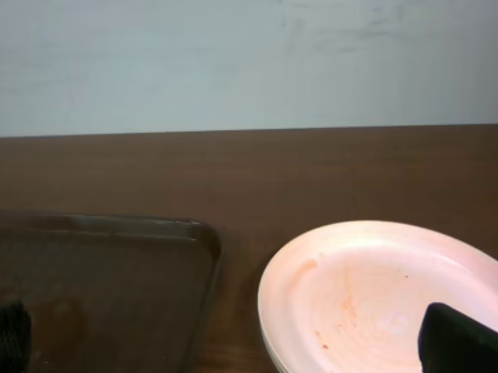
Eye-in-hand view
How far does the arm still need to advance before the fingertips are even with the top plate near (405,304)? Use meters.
0.160 m.
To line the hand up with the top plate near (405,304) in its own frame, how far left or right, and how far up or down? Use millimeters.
Right 132 mm and down 140 mm.
